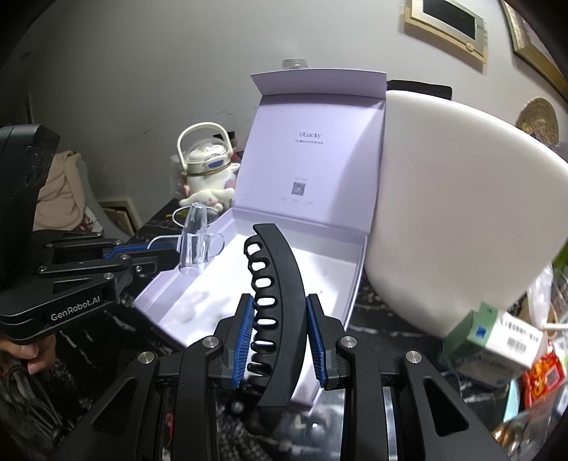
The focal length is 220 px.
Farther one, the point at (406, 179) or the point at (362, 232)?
point at (362, 232)
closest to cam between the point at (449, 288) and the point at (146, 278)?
point at (449, 288)
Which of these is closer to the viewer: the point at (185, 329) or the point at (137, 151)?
point at (185, 329)
